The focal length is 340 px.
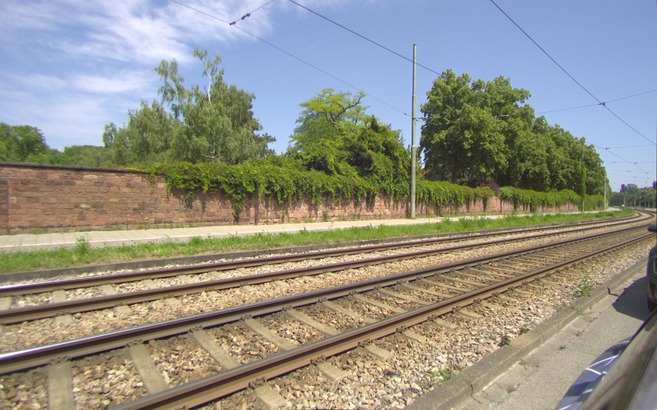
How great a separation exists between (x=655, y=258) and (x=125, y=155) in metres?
61.2

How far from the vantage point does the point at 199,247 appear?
841 cm

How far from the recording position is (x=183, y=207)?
44.0 feet

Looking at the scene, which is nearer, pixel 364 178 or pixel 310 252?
pixel 310 252

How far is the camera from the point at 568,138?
59.7m

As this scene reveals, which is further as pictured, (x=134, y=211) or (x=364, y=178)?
(x=364, y=178)

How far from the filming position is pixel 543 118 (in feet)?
174

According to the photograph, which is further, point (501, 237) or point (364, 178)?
point (364, 178)

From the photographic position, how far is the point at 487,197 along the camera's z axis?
3249 cm

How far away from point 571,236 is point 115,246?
706 inches

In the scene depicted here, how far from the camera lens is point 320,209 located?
18.1 metres

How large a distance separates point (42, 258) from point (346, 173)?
49.1ft

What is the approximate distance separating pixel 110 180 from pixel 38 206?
6.84 feet

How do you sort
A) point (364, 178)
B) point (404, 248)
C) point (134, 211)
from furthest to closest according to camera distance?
point (364, 178)
point (134, 211)
point (404, 248)

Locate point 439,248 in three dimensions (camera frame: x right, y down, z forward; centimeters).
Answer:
(393, 155, 1159)

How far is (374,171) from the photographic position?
20856 millimetres

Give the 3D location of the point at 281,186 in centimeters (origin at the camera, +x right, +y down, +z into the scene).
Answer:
(-201, -65, 1603)

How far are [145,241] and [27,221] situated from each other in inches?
170

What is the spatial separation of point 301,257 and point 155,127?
35973mm

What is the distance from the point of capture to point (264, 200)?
15.7 m

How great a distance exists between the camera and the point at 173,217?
43.2ft

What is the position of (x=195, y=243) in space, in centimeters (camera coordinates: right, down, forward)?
(-332, 105, 879)

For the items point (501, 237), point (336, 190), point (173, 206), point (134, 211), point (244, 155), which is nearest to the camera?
point (134, 211)
